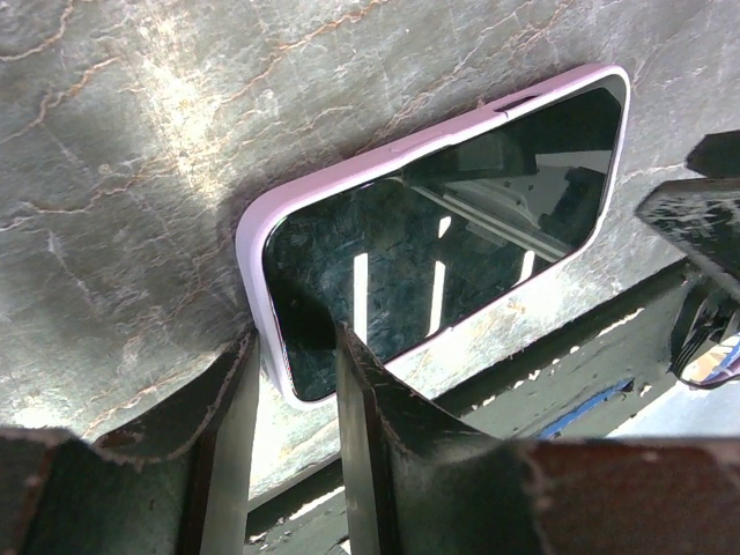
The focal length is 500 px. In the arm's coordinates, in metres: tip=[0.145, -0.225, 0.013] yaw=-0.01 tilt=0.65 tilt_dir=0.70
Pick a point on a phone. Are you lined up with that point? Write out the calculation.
Phone: pixel (387, 243)
Going straight down, the gripper lands at: (296, 341)
Error right in the picture ≈ 0.029 m
Error up in the picture ≈ 0.026 m
Picture right, in the arm's axes = (cos(yaw), sin(yaw)) = (cos(-0.01), sin(-0.01)) = (1.000, -0.010)
Picture up, in the arm's axes = (-sin(yaw), cos(yaw)) = (0.010, 1.000)
Move = error right × picture right + error up × picture up = 0.029 × (1.000, -0.010) + 0.026 × (0.010, 1.000) = (0.029, 0.026) m
New position = tip + move = (0.145, -0.225) + (0.029, 0.026) = (0.174, -0.199) m
Length of the move = √(0.029² + 0.026²) = 0.039 m
Lined up (within 0.02 m)? 0.039 ≥ 0.02, so no
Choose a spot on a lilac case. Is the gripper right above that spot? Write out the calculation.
Lilac case: pixel (303, 191)
Going straight down, the gripper lands at: (296, 341)
Error right in the picture ≈ 0.002 m
Error up in the picture ≈ 0.046 m
Picture right, in the arm's axes = (cos(yaw), sin(yaw)) = (cos(-0.01), sin(-0.01)) = (1.000, -0.010)
Picture up, in the arm's axes = (-sin(yaw), cos(yaw)) = (0.010, 1.000)
Move = error right × picture right + error up × picture up = 0.002 × (1.000, -0.010) + 0.046 × (0.010, 1.000) = (0.002, 0.046) m
New position = tip + move = (0.145, -0.225) + (0.002, 0.046) = (0.147, -0.179) m
Length of the move = √(0.002² + 0.046²) = 0.046 m
Lined up (within 0.02 m)? 0.046 ≥ 0.02, so no
